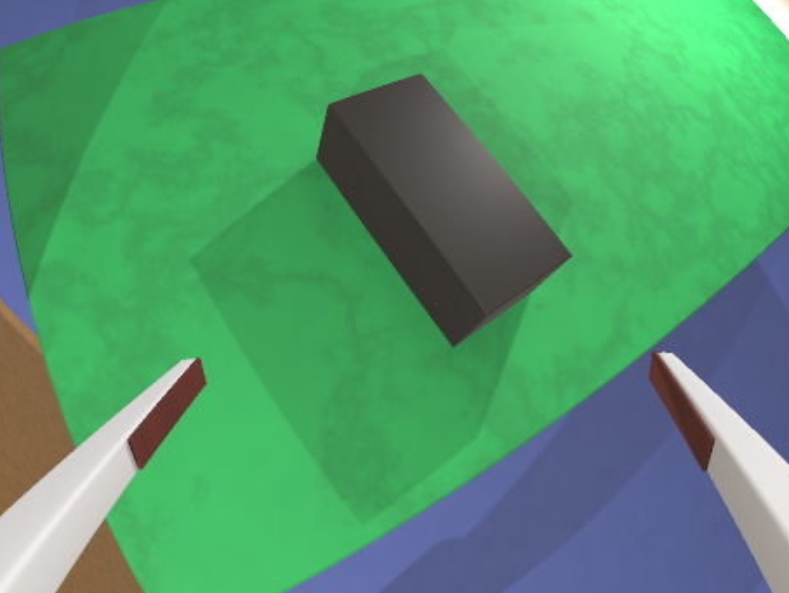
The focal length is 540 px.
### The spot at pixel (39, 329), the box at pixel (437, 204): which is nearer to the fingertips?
the box

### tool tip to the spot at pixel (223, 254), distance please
31.8cm

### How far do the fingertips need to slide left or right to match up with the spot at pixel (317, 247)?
left: 10.3cm

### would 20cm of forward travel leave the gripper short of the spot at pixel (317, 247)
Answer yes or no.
yes

